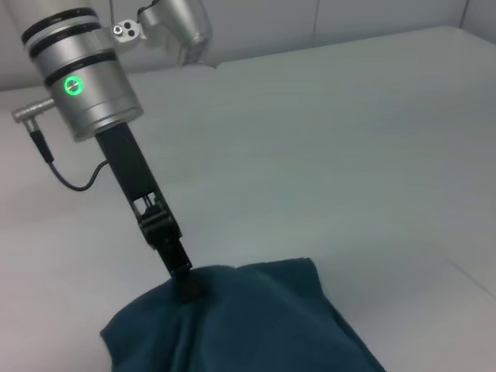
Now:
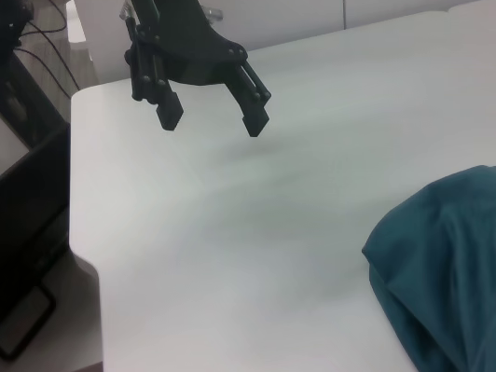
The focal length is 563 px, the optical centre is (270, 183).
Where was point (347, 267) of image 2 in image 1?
[79, 368]
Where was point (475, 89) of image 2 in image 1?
[230, 159]
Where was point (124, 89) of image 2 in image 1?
out of view
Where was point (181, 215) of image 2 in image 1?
out of view
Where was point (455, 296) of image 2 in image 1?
out of view
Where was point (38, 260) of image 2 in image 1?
out of view
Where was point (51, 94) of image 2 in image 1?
out of view
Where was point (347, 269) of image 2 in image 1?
out of view
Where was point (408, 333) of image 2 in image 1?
out of view
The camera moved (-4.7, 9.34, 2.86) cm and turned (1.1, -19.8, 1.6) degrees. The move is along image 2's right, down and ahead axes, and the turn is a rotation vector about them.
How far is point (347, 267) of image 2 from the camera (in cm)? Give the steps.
Same point in image 1: (79, 368)
Lens distortion: small
With the camera's turn undone = (79, 368) rotated by (-1.1, 19.8, -1.6) degrees = (285, 373)
Disparity in y = 373 - 267 = 106 px
Pixels from centre = 373 - 183 = 190 px
Depth = (focal length * move down - pixels from centre * move ahead) / disparity = (563 * 9.34 - 190 * 2.86) / 106 = (5258.42 - 543.4) / 106 = 4715.02 / 106 = 44.5 cm
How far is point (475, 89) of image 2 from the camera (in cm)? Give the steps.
Same point in image 1: (230, 159)
Lens distortion: small
With the camera's turn undone = (230, 159) rotated by (-1.1, 19.8, -1.6) degrees = (428, 168)
Disparity in y = 168 - 89 = 79 px
Pixels from centre = 168 - 183 = -15 px
Depth = (focal length * move down - pixels from centre * move ahead) / disparity = (563 * 9.34 - (-15) * 2.86) / 79 = (5258.42 - (-42.9)) / 79 = 5301.32 / 79 = 67.1 cm
